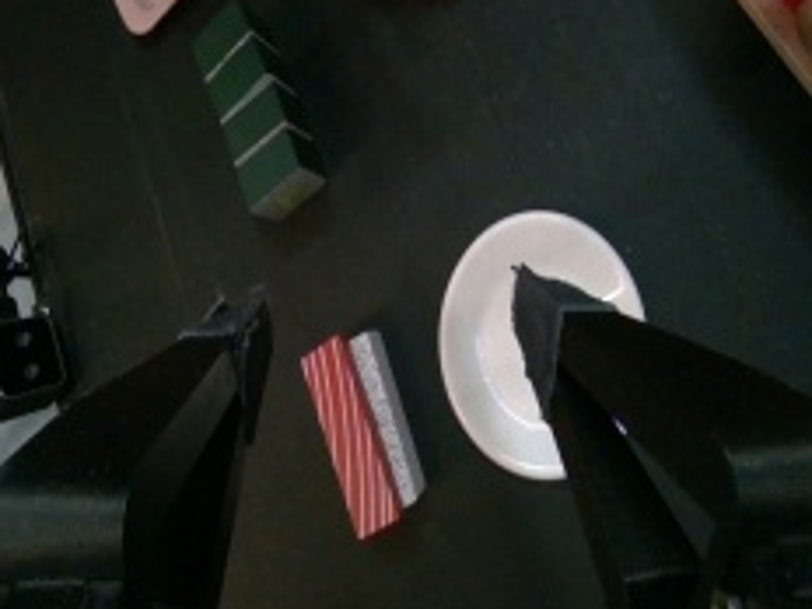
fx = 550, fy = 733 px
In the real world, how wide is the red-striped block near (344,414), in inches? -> About 1.0 in
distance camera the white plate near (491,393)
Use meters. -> About 0.278 m
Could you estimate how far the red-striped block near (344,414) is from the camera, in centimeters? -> About 29.0 cm
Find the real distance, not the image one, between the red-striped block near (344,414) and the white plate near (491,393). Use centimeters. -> About 7.6 cm
